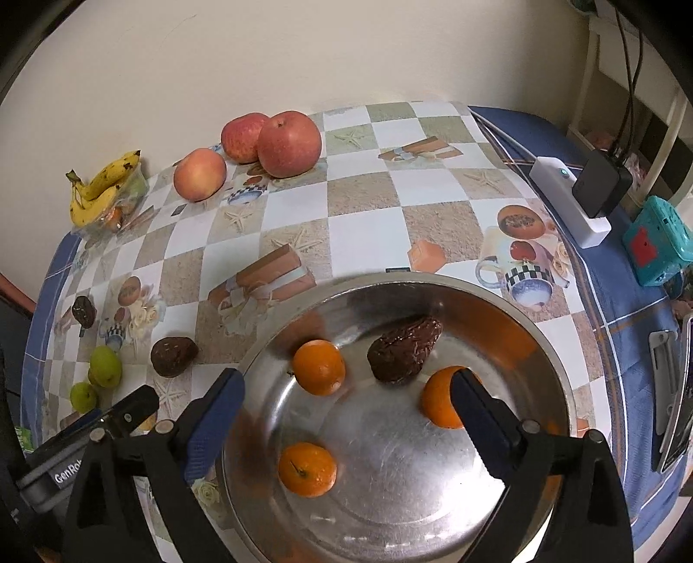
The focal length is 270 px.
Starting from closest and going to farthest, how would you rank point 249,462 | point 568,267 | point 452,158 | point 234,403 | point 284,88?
1. point 234,403
2. point 249,462
3. point 568,267
4. point 452,158
5. point 284,88

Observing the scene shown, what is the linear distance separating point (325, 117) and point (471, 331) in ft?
1.190

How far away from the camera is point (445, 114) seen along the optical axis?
29.8 centimetres

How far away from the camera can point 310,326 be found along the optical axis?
0.179m

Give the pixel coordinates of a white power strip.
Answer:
(568, 197)

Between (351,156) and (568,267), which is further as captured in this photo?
(351,156)

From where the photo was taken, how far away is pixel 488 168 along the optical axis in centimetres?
25.0

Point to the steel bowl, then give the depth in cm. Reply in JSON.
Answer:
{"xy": [433, 282], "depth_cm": 17.0}

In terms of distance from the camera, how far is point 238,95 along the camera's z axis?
1.002 feet

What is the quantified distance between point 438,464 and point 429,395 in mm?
56

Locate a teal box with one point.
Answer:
(658, 243)

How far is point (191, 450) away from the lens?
0.203 ft

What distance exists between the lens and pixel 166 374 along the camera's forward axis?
7.23 inches

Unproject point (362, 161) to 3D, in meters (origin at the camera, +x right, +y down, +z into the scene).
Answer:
(0.020, -0.159, 0.282)

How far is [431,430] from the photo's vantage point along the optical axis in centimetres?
15.7

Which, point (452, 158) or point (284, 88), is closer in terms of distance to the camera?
point (452, 158)

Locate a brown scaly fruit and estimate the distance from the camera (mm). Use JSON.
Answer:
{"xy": [405, 353], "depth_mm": 158}

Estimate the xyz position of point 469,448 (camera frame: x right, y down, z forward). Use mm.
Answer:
(85, 103, 146)

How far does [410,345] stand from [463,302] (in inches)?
1.88

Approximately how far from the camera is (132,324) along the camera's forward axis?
237 mm

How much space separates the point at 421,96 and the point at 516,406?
0.444 metres
